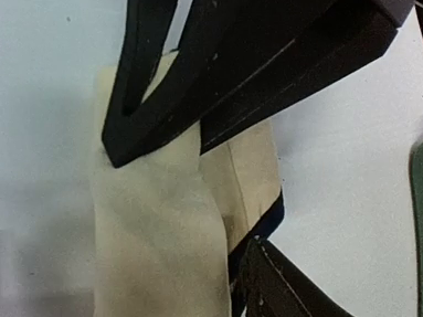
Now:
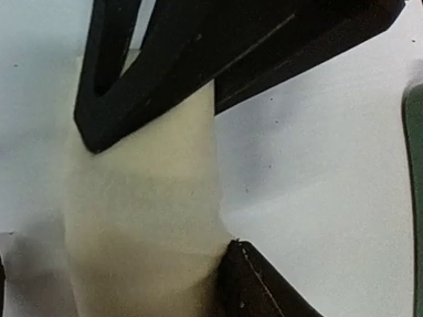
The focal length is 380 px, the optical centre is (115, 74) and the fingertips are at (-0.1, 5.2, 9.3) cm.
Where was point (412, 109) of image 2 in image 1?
[419, 164]
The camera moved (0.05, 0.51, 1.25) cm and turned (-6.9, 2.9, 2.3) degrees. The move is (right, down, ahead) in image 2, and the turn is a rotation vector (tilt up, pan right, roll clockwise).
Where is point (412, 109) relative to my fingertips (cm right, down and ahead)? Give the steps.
Same point in image 1: (419, 164)
Lens distortion: too large to triangulate
Depth by eye ≈ 19.8 cm
Right of the camera ≈ 19.6 cm
Down from the camera ≈ 2.3 cm
From the fingertips = (right, down, depth) − fingertips = (19.6, 2.3, 19.8) − (-0.1, 5.2, 9.3) = (19.7, -2.9, 10.5) cm
If I closed now, would that point be between the fingertips? no
